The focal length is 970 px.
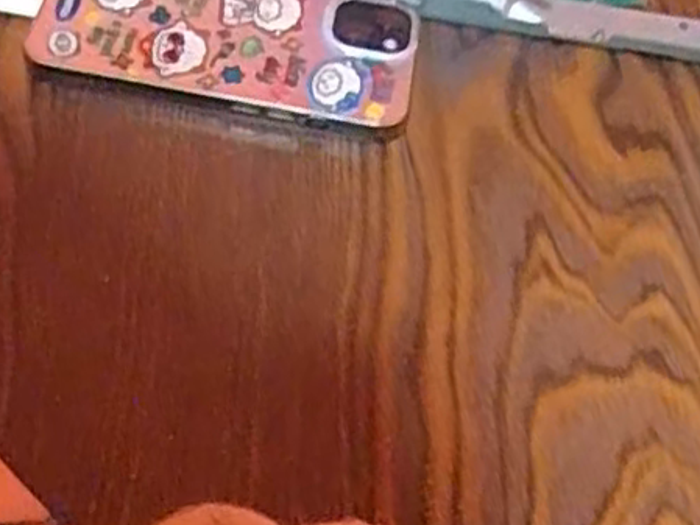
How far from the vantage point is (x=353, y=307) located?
0.317 metres

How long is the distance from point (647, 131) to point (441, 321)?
0.390 feet

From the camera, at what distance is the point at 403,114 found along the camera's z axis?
363 mm

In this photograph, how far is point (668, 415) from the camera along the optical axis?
31.2 centimetres

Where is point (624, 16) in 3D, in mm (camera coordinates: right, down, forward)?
(107, -97, 411)

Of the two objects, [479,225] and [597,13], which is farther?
[597,13]

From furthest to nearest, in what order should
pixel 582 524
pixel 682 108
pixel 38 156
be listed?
pixel 682 108 → pixel 38 156 → pixel 582 524

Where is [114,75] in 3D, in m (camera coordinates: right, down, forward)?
(-0.086, -0.068, 0.350)

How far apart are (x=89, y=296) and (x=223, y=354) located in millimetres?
47

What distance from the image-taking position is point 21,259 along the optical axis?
11.96 inches

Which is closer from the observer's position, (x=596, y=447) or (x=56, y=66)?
(x=596, y=447)

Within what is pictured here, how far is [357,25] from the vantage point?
380 mm

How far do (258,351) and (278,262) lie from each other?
0.031 meters

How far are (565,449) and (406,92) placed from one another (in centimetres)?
14.3

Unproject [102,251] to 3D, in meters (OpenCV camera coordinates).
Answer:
(-0.081, -0.004, 0.311)

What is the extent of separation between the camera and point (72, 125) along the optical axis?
33.9 centimetres

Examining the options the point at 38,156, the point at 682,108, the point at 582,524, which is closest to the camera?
the point at 582,524

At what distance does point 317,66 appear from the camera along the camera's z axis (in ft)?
1.193

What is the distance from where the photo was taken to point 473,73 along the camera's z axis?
15.34 inches

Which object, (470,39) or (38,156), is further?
(470,39)

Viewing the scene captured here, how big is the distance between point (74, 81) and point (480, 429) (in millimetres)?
188

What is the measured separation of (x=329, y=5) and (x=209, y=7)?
4.6 centimetres

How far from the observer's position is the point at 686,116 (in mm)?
390
